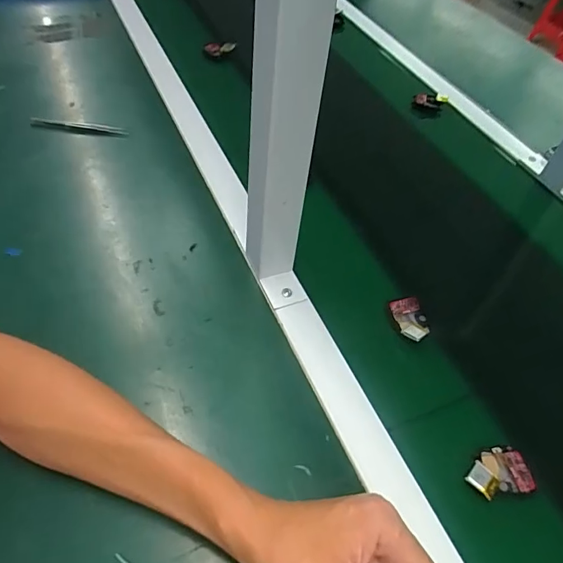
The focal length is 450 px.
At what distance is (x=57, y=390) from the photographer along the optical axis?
311mm

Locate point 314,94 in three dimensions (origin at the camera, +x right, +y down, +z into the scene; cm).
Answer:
(2.4, -13.8, 33.1)

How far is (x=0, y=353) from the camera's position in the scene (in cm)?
31.4

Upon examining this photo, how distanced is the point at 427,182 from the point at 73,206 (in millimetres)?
522

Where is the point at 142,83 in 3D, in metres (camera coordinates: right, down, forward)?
(-0.220, -0.315, 0.713)

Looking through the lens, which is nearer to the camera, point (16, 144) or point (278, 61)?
point (278, 61)

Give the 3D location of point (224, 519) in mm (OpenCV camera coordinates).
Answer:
(-35, 147, 277)

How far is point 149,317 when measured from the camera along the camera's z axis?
42.8cm

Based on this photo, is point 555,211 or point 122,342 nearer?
point 122,342

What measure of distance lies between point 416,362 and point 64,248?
1.240 ft

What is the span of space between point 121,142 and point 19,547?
45.5 centimetres

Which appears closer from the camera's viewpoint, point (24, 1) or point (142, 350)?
point (142, 350)

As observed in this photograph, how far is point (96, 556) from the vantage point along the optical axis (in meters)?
0.30

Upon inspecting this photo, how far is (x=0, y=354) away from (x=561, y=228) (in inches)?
25.90

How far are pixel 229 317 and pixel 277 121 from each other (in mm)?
189

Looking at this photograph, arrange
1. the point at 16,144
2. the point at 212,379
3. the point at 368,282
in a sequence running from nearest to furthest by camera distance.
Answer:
the point at 212,379 < the point at 368,282 < the point at 16,144

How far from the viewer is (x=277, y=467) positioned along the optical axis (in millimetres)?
348

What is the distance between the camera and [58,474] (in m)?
0.32

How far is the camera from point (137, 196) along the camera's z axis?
52.2 cm

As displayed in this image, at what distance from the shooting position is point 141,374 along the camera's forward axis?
0.39m

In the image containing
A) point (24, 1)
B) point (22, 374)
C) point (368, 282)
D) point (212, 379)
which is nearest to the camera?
point (22, 374)

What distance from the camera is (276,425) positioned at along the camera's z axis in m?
0.37

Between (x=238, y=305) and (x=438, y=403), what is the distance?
208 mm
